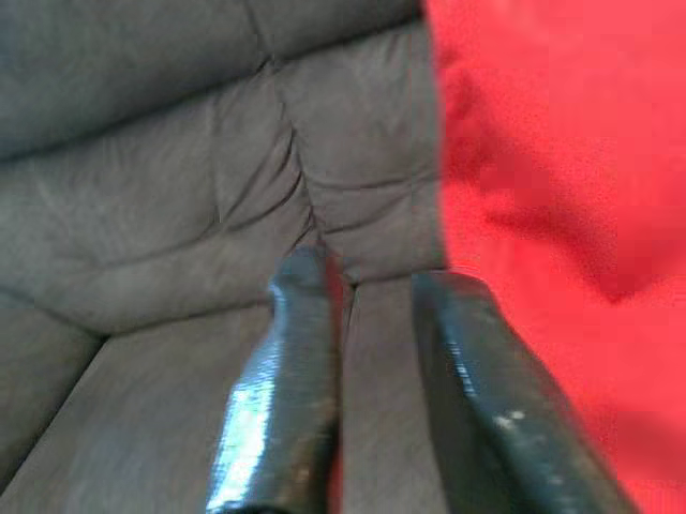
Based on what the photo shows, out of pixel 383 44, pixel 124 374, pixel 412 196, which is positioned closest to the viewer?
pixel 383 44

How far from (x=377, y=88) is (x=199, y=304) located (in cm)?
41.1

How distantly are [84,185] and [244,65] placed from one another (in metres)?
0.301

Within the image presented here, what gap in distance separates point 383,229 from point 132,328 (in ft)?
1.501

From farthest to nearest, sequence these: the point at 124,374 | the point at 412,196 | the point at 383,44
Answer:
the point at 124,374 → the point at 412,196 → the point at 383,44

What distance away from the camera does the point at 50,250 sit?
0.675m

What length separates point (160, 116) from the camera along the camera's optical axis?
1.912 feet

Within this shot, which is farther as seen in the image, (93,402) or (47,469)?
(93,402)

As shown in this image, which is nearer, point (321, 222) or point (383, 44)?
point (383, 44)

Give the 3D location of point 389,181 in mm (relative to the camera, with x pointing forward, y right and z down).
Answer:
(555, 55, -95)

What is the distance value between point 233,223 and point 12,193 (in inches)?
13.95

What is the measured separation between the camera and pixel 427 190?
1.792ft

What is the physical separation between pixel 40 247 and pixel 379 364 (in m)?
0.565

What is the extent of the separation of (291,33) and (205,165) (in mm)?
205

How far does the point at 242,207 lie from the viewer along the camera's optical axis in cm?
60.9

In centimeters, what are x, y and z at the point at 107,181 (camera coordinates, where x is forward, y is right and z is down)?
(61.9, -34.1, -10.7)

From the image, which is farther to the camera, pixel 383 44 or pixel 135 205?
pixel 135 205

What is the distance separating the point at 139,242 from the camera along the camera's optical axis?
0.645 meters

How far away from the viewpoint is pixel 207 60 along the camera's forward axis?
0.531 metres

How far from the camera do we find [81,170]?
24.58 inches

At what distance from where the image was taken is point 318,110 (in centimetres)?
54.4

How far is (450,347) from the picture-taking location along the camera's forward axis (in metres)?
0.065

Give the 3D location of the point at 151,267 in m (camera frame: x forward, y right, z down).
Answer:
(0.659, -0.296, 0.017)
